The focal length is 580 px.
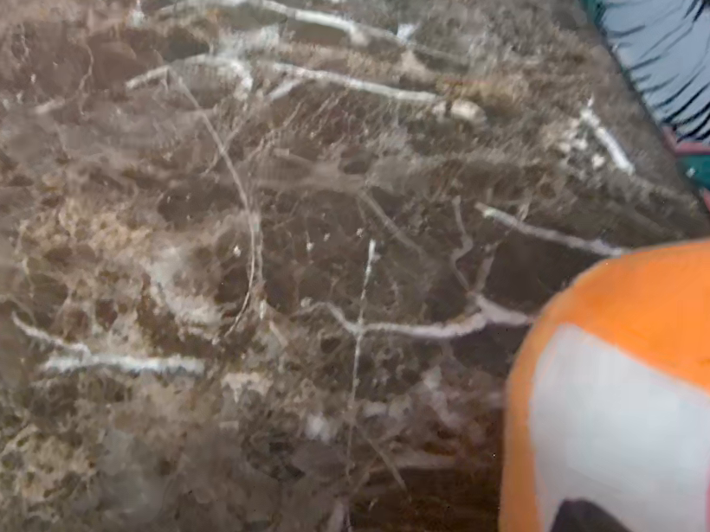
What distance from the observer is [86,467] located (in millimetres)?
158

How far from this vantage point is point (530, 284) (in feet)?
0.80

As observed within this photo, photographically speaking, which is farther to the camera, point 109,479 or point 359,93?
point 359,93

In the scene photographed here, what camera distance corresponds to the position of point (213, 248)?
0.672ft

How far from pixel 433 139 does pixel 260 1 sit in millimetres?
111

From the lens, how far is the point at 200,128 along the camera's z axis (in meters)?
0.23

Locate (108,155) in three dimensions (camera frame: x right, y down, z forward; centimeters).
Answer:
(-9.5, -3.9, 21.0)

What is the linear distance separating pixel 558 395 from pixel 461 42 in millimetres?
221

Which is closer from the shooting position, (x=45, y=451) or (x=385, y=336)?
(x=45, y=451)

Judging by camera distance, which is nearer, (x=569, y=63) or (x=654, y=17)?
(x=569, y=63)

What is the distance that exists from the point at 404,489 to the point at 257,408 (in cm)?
4.8

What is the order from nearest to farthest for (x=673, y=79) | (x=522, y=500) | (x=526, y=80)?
(x=522, y=500) < (x=526, y=80) < (x=673, y=79)

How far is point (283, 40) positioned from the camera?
275 mm

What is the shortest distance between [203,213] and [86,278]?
48mm

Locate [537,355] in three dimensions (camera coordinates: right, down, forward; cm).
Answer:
(4.2, 2.0, 15.6)

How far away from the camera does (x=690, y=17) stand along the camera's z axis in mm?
397

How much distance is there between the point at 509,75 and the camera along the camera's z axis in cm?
31.4

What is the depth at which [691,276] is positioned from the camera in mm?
149

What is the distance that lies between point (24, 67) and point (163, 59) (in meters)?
0.06

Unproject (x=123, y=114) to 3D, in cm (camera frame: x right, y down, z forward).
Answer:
(-9.4, -5.7, 22.1)

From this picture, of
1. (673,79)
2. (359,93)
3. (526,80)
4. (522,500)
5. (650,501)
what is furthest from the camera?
(673,79)

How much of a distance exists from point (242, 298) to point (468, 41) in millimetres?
199

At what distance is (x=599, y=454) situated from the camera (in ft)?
0.44
